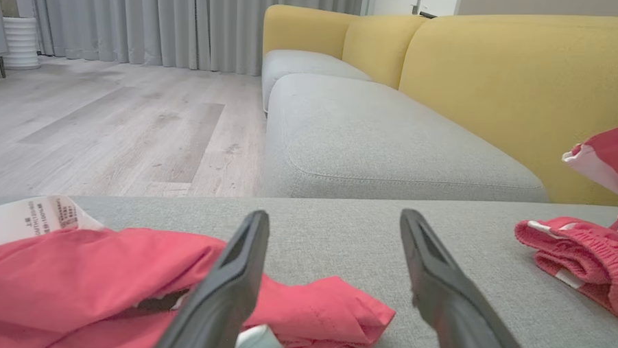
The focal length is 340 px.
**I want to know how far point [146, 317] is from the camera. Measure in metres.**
0.173m

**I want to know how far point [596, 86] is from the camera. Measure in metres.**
0.629m

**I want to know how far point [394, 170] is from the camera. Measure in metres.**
0.593m

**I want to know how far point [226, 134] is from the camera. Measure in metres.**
1.712m

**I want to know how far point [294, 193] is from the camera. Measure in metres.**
0.577m

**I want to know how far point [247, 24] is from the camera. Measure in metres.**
3.335m

